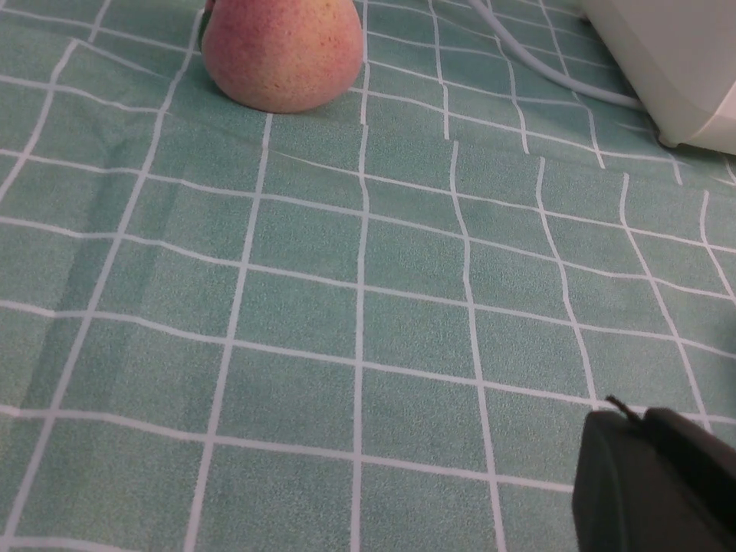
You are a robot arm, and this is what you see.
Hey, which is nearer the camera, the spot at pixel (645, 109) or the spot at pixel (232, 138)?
the spot at pixel (232, 138)

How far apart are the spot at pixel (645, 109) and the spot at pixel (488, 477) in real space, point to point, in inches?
12.3 inches

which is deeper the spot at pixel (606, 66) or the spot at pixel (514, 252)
the spot at pixel (606, 66)

